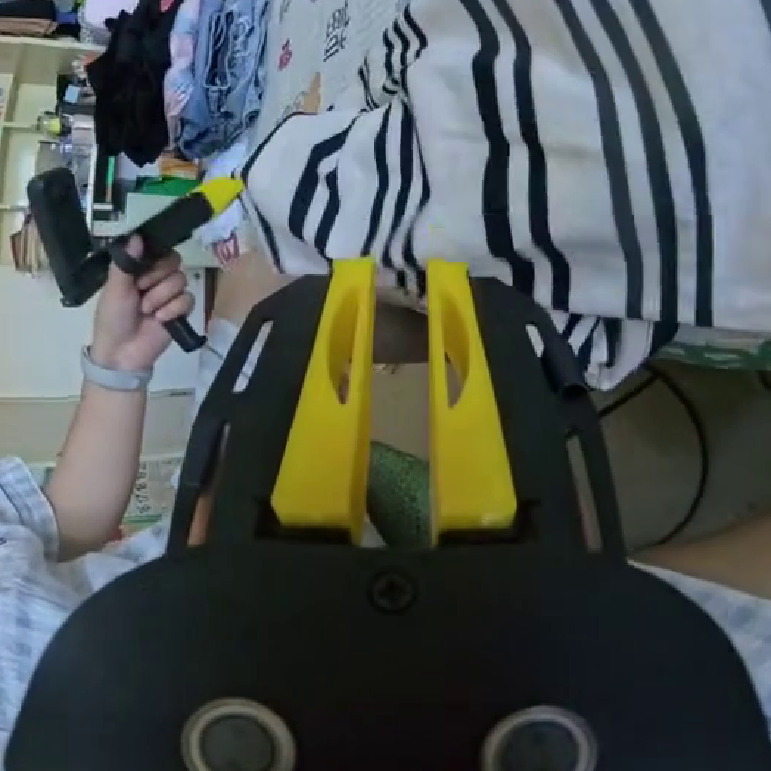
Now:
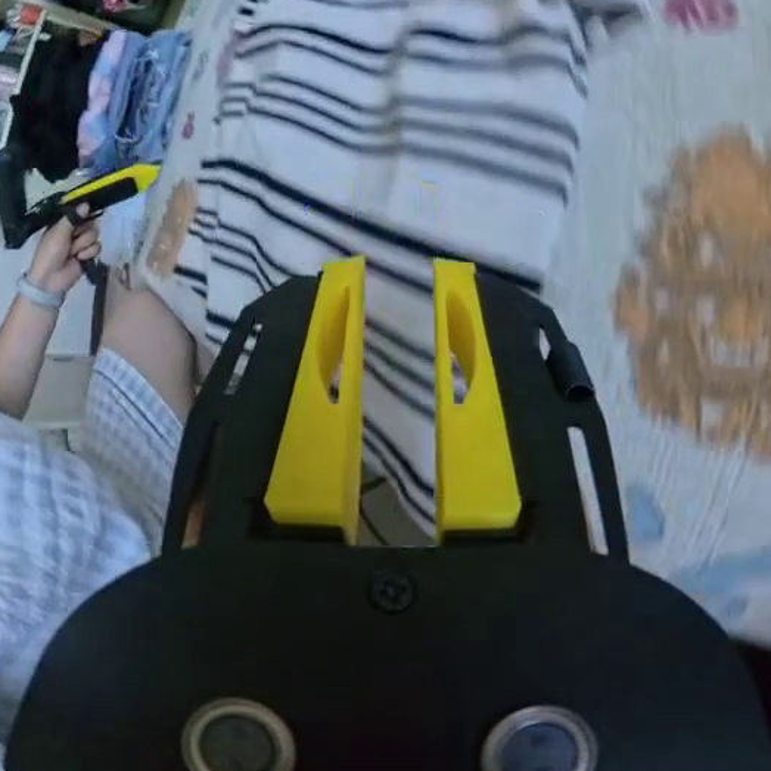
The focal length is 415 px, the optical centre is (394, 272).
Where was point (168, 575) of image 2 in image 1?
on the gripper
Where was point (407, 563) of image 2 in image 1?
on the gripper
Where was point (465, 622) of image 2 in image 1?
on the gripper
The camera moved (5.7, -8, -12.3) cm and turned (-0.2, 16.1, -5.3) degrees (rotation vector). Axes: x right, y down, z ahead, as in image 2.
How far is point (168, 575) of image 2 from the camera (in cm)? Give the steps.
Match in image 1: it moves with the camera, so can't triangulate
Depth by eye ≈ 4.4 cm
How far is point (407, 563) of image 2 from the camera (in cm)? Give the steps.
Match in image 1: it moves with the camera, so can't triangulate
Depth by eye ≈ 4.8 cm
